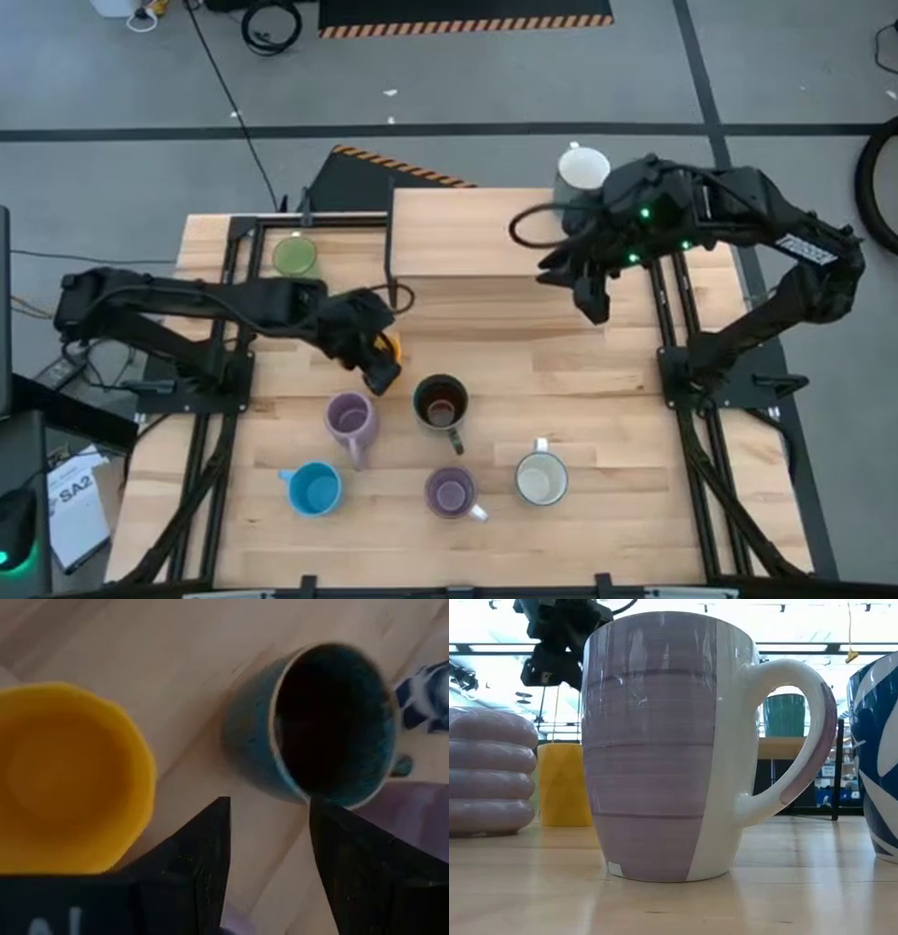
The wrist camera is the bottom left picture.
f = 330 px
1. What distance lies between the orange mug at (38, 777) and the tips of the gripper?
Estimated at 18.1 cm.
